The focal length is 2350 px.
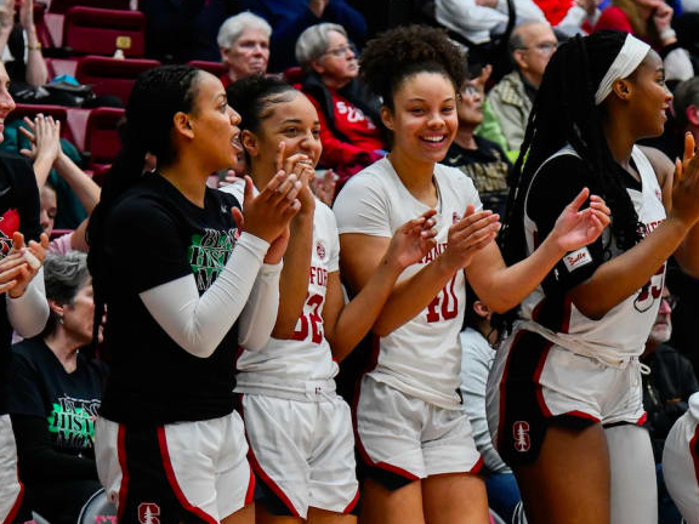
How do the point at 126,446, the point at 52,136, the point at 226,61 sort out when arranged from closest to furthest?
the point at 126,446 < the point at 52,136 < the point at 226,61

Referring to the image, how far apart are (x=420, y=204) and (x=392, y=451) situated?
78 centimetres

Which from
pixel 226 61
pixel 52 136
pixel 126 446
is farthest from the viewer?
pixel 226 61

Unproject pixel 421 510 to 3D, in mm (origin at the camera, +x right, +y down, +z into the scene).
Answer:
(196, 673, 6384)

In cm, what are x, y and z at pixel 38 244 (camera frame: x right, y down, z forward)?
(-75, -4, 566)

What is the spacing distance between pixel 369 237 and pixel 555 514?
935 millimetres

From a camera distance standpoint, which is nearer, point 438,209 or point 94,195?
point 438,209

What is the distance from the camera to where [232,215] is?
19.5 feet

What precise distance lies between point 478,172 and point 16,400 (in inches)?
181

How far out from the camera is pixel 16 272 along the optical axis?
5453 millimetres

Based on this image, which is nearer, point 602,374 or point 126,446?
point 126,446

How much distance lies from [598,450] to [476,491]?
37 centimetres

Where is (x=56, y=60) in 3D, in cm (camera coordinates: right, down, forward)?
(-178, -122, 1425)

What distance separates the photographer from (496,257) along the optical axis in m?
6.64

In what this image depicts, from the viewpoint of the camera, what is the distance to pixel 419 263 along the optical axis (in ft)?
21.9

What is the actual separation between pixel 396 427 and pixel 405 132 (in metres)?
0.87

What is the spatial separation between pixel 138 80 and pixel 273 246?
1.87 ft

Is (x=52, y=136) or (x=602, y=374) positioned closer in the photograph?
(x=602, y=374)

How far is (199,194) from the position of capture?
5.79 m

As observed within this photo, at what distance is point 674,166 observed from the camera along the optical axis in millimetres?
7449

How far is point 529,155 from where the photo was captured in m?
6.87

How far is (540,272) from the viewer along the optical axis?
6.27 metres

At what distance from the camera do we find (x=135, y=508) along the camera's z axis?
532 cm
